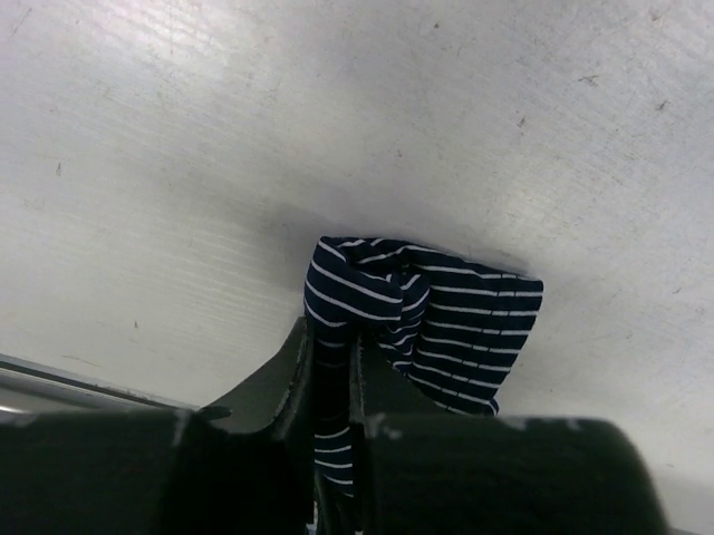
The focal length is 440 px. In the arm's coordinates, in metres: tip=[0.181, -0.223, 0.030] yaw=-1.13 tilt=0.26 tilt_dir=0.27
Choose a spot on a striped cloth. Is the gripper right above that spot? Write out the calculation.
Striped cloth: at (450, 318)
Going straight down, the gripper lands at: (339, 289)
Error right in the image ≈ 0.038 m
Error up in the image ≈ -0.004 m
Image right, in the arm's axes = (cos(yaw), sin(yaw)) = (cos(-1.13), sin(-1.13)) = (0.427, -0.904)
Image up, in the arm's axes = (-sin(yaw), cos(yaw)) = (0.904, 0.427)
Move = error right × image right + error up × image up = 0.038 × (0.427, -0.904) + (-0.004) × (0.904, 0.427) = (0.013, -0.036) m
New position = tip + move = (0.181, -0.223) + (0.013, -0.036) = (0.194, -0.259) m
Distance to move = √(0.013² + (-0.036)²) = 0.038 m
Lined up (within 0.02 m)? 0.038 ≥ 0.02, so no
